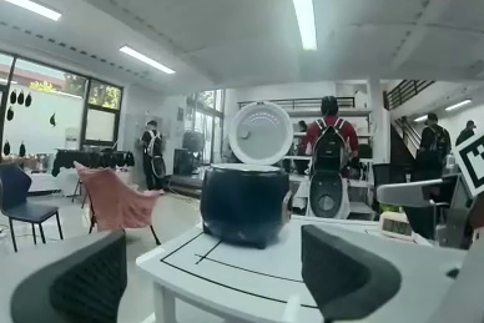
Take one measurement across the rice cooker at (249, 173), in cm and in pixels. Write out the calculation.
Real size ≈ 24.1 cm
Endpoints: (206, 171), (287, 176)
Size in pixels = √((287 − 206)² + (176 − 171)²) = 81 px
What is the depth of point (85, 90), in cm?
353.7
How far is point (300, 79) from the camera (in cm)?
369.0
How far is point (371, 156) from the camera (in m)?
2.806
